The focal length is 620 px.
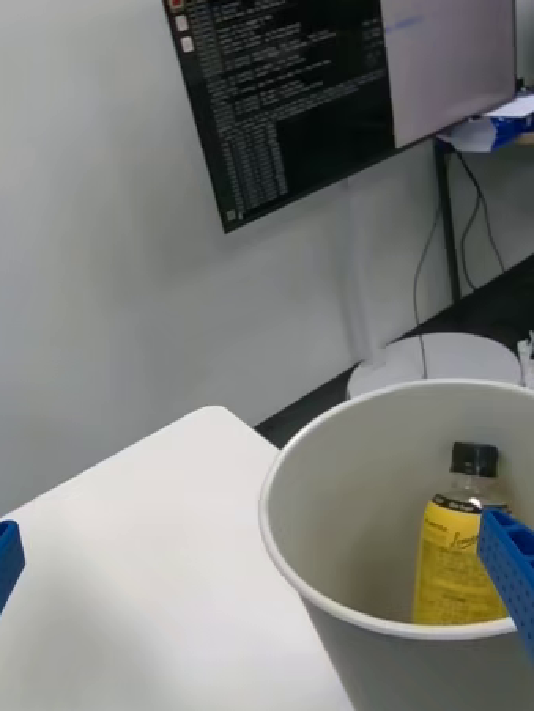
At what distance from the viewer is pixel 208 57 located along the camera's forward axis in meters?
1.281

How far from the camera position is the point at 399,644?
0.958 ft

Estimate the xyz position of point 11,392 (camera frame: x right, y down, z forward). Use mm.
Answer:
(-672, 98, 1615)

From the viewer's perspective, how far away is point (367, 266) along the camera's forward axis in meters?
2.143

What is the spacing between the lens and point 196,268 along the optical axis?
1810 millimetres

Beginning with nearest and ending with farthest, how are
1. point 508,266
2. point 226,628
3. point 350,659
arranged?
point 350,659 < point 226,628 < point 508,266

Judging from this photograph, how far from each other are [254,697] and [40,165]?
1350 millimetres

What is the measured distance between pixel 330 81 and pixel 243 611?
4.192 feet

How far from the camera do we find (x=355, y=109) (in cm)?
155.1

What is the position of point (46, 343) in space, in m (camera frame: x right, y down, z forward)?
(-0.585, -0.031, 1.631)

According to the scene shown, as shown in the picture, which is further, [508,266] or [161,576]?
[508,266]

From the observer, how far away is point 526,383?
1.915m

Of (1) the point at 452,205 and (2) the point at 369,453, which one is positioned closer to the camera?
(2) the point at 369,453

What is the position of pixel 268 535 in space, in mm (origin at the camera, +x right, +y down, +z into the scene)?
(1, 103, 356)

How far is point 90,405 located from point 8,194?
611 mm

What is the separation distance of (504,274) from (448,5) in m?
1.260

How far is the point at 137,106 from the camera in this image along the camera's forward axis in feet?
5.203

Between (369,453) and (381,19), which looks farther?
(381,19)

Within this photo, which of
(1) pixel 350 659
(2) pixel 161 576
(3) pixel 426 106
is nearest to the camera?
(1) pixel 350 659

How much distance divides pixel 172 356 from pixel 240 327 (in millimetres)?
240

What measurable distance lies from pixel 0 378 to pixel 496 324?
170.6 cm

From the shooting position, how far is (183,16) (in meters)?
1.224

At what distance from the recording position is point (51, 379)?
1664mm
